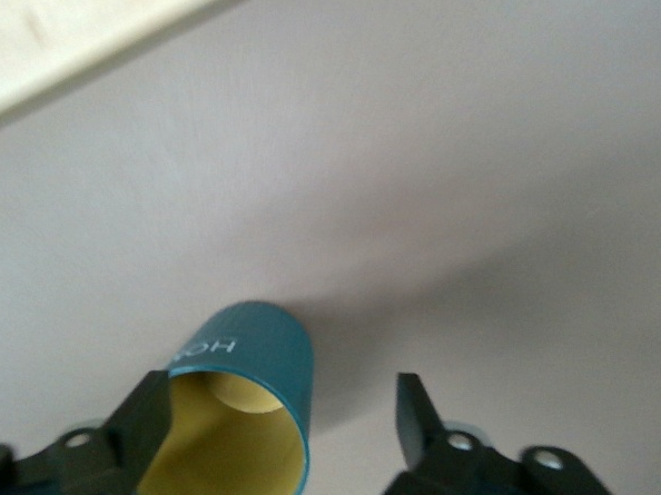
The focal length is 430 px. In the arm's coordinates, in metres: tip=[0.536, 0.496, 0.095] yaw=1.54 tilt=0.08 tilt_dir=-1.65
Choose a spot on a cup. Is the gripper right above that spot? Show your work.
Cup: at (243, 373)
Where the gripper would land: (311, 307)
Gap right in the picture ≈ -0.021 m
Gap up in the picture ≈ -0.001 m
Picture right, in the arm's axes = (cos(yaw), sin(yaw)) = (cos(1.54), sin(1.54)) = (0.031, 1.000)
Picture up, in the arm's axes = (-sin(yaw), cos(yaw)) = (-1.000, 0.031)
Move = gap right * picture right + gap up * picture up = -0.021 * (0.031, 1.000) + (-0.001) * (-1.000, 0.031) = (0.000, -0.021) m
Goal = tip + move = (0.536, 0.496) + (0.000, -0.021) = (0.536, 0.475) m
Distance to move = sqrt(0.000^2 + (-0.021)^2) = 0.021 m
Lined up (within 0.02 m)? 0.021 >= 0.02, so no
